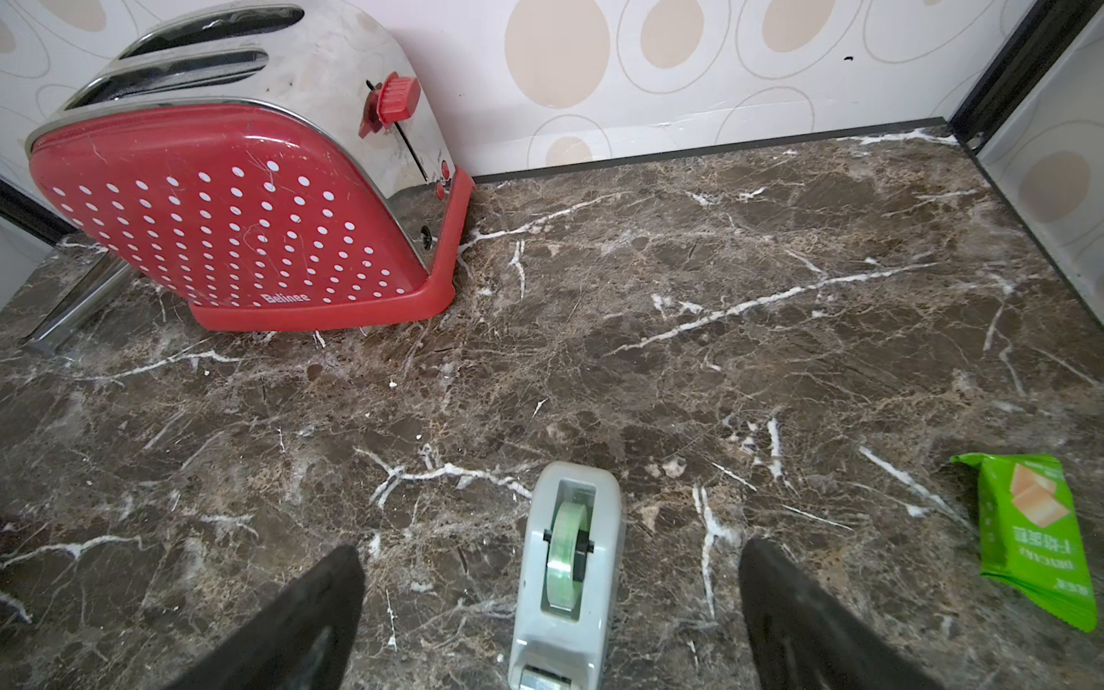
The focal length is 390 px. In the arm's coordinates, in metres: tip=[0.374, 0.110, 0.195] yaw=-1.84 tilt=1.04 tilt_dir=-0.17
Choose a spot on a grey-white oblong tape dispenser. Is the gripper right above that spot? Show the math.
Grey-white oblong tape dispenser: at (577, 525)
Going straight down, the gripper lands at: (594, 587)
Error right in the image ≈ -0.007 m
Error up in the image ≈ 0.027 m
Image right, in the arm's axes = (cos(yaw), sin(yaw)) = (cos(-1.84), sin(-1.84)) = (-0.266, -0.964)
Image up, in the arm's axes = (-sin(yaw), cos(yaw)) = (0.964, -0.266)
Move = error right · image right + error up · image up = -0.007 · (-0.266, -0.964) + 0.027 · (0.964, -0.266) = (0.028, 0.000) m
Target = tip + move = (0.374, 0.110) + (0.028, 0.000) = (0.402, 0.110) m
Distance to move = √(0.028² + 0.000²) = 0.028 m
Lined up (within 0.02 m)? 0.028 ≥ 0.02, so no
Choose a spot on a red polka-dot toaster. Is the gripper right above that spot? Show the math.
Red polka-dot toaster: at (247, 156)
Going straight down, the gripper lands at: (594, 587)
Error right in the image ≈ -0.188 m
Error up in the image ≈ 0.205 m
Image right, in the arm's axes = (cos(yaw), sin(yaw)) = (cos(-1.84), sin(-1.84)) = (-0.266, -0.964)
Image up, in the arm's axes = (-sin(yaw), cos(yaw)) = (0.964, -0.266)
Move = error right · image right + error up · image up = -0.188 · (-0.266, -0.964) + 0.205 · (0.964, -0.266) = (0.248, 0.127) m
Target = tip + move = (0.374, 0.110) + (0.248, 0.127) = (0.622, 0.237) m
Distance to move = √(0.248² + 0.127²) = 0.279 m
Lined up (within 0.02 m)? 0.279 ≥ 0.02, so no
